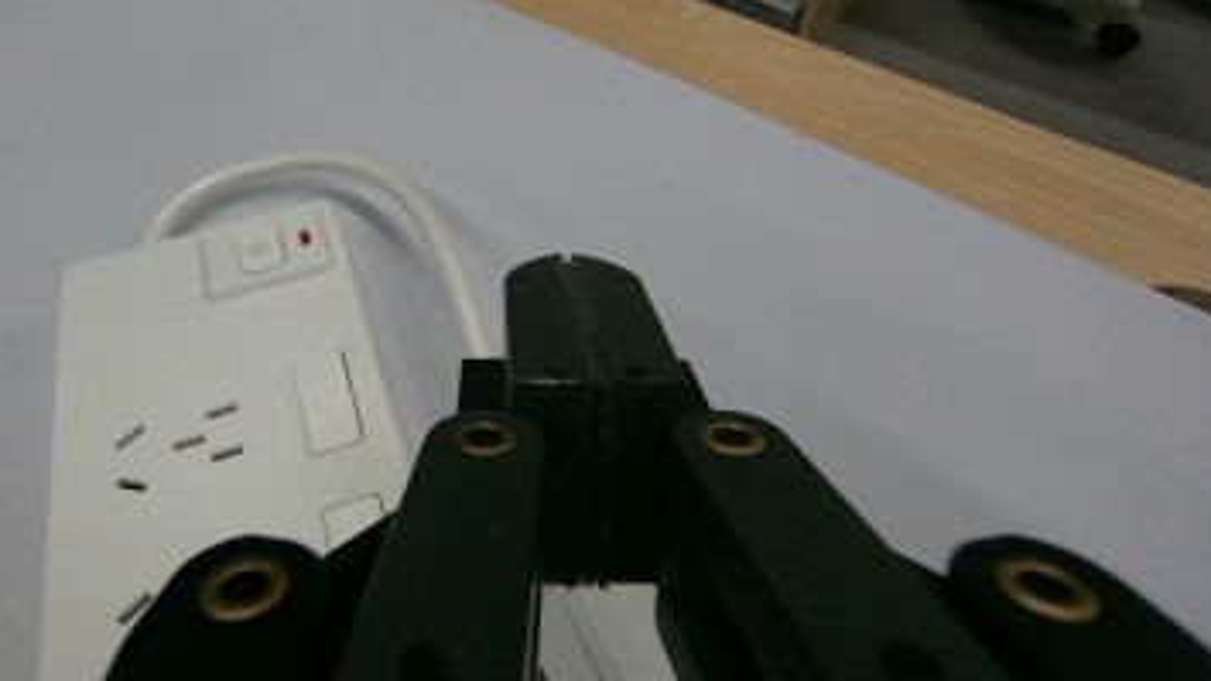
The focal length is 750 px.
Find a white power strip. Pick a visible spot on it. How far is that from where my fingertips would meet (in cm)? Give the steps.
Where the fingertips would meet: at (560, 313), depth ~ 11.2 cm
White power strip: at (227, 436), depth ~ 18.6 cm
Forward = object depth - fingertip depth = 18.6 - 11.2 = 7.4 cm
Right of the fingertips ~ -7.8 cm
Down from the fingertips ~ 3.5 cm
Total distance = sqrt(forward**2 + right**2 + down**2) = sqrt(7.4**2 + (-7.8)**2 + 3.5**2) = 11.3 cm
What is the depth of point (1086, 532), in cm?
18.8
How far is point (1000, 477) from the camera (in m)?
0.20
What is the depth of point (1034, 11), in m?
1.50
